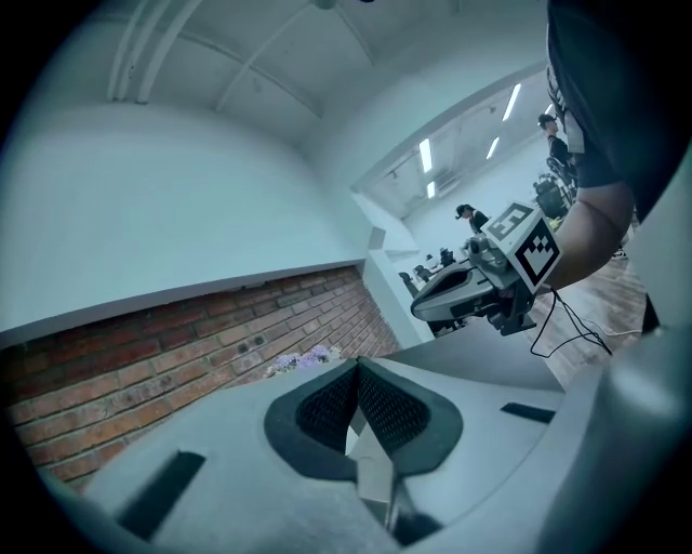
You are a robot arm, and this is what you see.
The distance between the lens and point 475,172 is 415.9 cm.
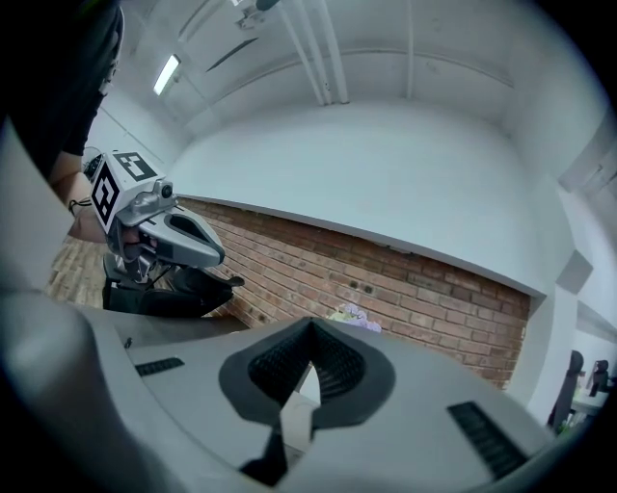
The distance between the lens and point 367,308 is 62.0 cm.
